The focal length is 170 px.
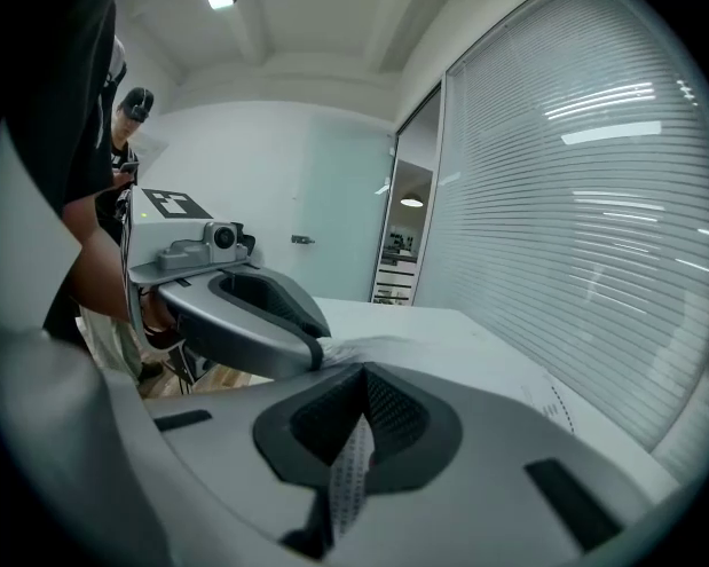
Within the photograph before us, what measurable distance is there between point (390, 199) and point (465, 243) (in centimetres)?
117.7

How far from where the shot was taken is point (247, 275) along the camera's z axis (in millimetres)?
114

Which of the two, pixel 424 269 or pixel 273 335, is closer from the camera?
pixel 273 335

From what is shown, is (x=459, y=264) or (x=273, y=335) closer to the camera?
(x=273, y=335)

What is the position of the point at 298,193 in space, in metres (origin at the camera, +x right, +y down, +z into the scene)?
(-0.516, -0.818, 1.437)

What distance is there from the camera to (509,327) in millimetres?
405

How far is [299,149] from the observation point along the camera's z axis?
132.4 cm

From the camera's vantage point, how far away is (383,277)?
6.862ft

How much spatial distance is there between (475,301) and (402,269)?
5.304 ft

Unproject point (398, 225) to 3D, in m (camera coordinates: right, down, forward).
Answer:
(0.604, -0.816, 2.304)

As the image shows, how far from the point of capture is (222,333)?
62mm

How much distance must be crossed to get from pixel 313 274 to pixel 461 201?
54.08 inches

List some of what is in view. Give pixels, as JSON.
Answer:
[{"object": "person", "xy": [128, 117]}, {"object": "printed page", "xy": [349, 472]}]

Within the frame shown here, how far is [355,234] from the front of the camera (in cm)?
163.1

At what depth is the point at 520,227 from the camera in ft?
1.244

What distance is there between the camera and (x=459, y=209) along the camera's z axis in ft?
2.089

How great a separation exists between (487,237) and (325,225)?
1.340m

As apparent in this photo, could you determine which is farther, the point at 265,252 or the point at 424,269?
the point at 265,252
